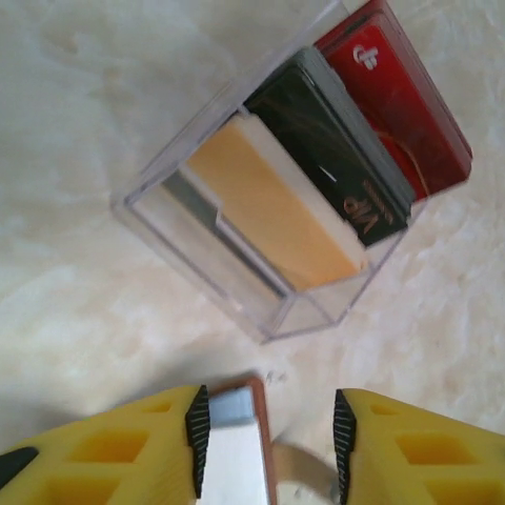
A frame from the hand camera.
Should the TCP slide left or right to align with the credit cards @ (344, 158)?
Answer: My answer: right.
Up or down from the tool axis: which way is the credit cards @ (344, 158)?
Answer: Go up.
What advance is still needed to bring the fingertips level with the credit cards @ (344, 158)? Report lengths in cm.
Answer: 10.5 centimeters or so.
